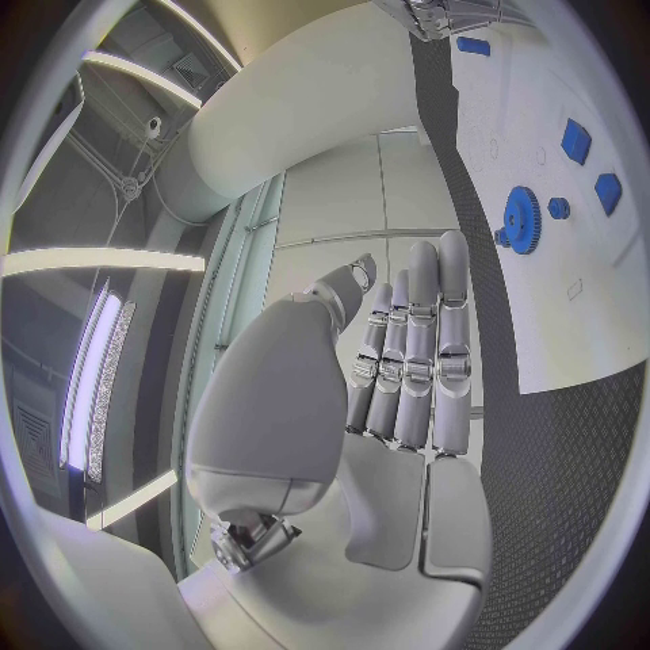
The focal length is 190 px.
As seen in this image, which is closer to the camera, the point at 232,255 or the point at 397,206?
the point at 397,206

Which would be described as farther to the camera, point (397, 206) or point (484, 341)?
point (397, 206)

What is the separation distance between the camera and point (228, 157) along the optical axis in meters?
1.033

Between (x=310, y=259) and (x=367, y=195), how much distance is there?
53.0 cm

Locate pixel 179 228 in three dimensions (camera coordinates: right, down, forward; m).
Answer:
(-1.589, -0.854, 1.495)

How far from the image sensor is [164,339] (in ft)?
4.881

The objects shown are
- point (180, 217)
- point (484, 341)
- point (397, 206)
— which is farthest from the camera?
point (180, 217)

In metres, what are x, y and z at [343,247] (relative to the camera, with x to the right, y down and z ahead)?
(0.098, -0.412, 1.134)

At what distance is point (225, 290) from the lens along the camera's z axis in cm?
167.3

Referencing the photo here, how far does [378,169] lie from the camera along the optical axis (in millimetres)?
1125

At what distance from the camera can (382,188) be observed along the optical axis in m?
1.088

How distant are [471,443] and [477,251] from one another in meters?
0.792

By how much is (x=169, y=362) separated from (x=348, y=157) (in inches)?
90.89

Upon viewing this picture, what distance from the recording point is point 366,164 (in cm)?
117.5

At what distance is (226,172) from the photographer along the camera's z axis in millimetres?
1140

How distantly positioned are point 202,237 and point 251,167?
37.89 inches

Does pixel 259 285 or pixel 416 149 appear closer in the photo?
pixel 416 149

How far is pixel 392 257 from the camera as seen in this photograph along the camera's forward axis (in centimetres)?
99.4

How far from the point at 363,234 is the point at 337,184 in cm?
45.8

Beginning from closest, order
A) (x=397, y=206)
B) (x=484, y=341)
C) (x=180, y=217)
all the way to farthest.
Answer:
(x=484, y=341), (x=397, y=206), (x=180, y=217)

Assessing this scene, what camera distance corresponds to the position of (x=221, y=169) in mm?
1116

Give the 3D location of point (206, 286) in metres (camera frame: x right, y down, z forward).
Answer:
(-1.134, -0.310, 1.496)

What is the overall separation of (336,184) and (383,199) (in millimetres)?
403
